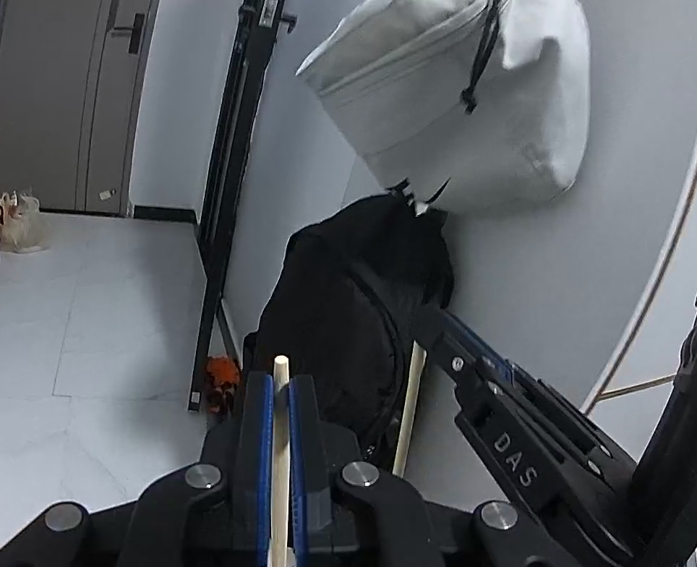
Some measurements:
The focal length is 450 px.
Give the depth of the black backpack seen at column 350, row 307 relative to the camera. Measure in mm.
About 420 mm.
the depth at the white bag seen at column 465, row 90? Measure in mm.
Maybe 250 mm.
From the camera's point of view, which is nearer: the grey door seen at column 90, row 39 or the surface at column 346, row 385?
Looks like the surface at column 346, row 385.
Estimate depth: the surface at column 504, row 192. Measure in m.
Approximately 0.345 m.
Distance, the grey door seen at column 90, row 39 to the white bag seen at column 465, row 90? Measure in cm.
Around 216.0 cm, point to point.
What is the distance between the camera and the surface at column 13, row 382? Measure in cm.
Maybe 91.2 cm.
